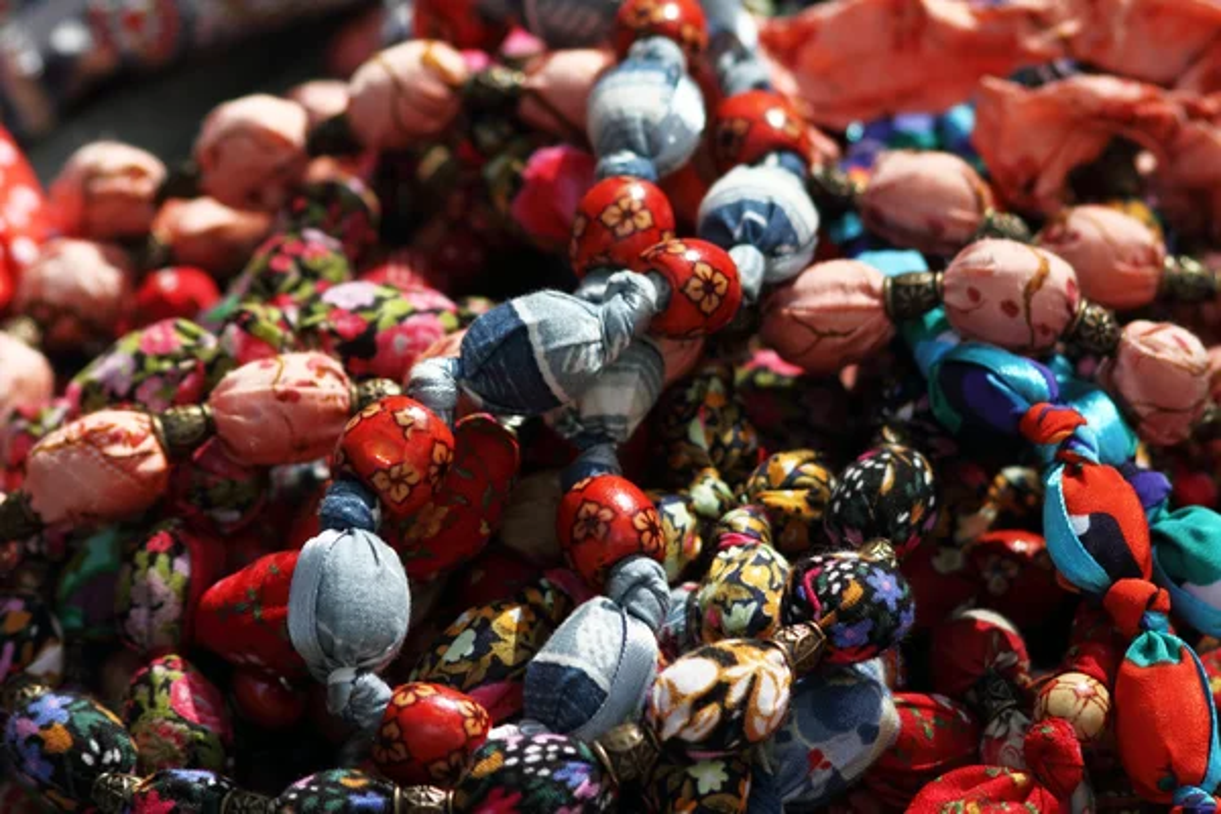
Question: How far is the fabric knot located at (x=1055, y=756) to the fabric-wrapped bead located at (x=377, y=326) (cm)?
Answer: 11.9

Question: How long is it, the fabric-wrapped bead located at (x=377, y=326) (cm)?
Answer: 2.4

Question: Could you figure out which of the fabric knot located at (x=1055, y=756) and the fabric-wrapped bead located at (x=377, y=326) is farther away?
Answer: fabric-wrapped bead

Question: How wide is the fabric knot located at (x=1055, y=756) from the gripper's point of view (cm)?
Answer: 0.7

Question: Check whether the width of the shiny red lacquered bead located at (x=397, y=452) is under 3 cm. True or false?
Answer: true

Question: Estimate the fabric-wrapped bead located at (x=377, y=326)'s real width, not how big it looks in the image. Use cm.
Answer: 1.4

Question: I want to know how far the pink fabric bead located at (x=96, y=469) is from the camera. Use cm.
Answer: 29.5

Question: Determine the physical width of the pink fabric bead located at (x=96, y=469). Use cm.
Answer: 1.5

